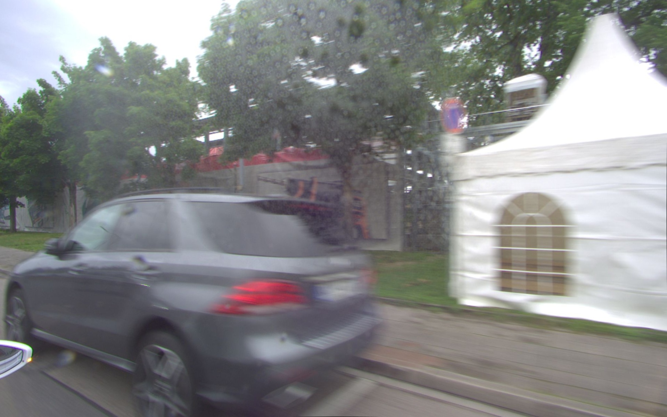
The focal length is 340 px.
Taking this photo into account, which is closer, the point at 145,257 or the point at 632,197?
the point at 145,257

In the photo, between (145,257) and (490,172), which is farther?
(490,172)

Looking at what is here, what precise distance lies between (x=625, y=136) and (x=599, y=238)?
1.29m

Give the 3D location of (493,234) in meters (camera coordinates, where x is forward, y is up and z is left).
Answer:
(5.21, -0.28, -2.44)

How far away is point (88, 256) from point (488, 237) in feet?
16.6

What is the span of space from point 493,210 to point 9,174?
23.4m

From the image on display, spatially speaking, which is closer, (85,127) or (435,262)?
(435,262)

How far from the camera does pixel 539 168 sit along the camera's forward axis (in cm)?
485

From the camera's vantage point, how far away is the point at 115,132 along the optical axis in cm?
1296

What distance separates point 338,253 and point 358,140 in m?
6.28

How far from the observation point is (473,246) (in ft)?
17.7

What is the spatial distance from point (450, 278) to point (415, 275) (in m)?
0.72

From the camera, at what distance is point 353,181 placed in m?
9.84

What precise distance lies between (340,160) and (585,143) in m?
5.04

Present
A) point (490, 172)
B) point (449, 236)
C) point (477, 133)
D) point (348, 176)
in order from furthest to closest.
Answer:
point (449, 236) > point (477, 133) > point (348, 176) > point (490, 172)

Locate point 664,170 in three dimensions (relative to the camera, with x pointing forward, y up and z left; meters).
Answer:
(4.13, 0.52, -4.01)

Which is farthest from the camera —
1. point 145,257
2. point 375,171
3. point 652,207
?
point 375,171

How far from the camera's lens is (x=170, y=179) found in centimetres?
1443

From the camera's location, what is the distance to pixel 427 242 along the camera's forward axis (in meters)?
10.9

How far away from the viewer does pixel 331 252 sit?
8.79 ft

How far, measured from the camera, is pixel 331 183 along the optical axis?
12758 mm

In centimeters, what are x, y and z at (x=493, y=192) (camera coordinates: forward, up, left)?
(520, 33, -243)

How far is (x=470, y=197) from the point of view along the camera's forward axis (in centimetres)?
539
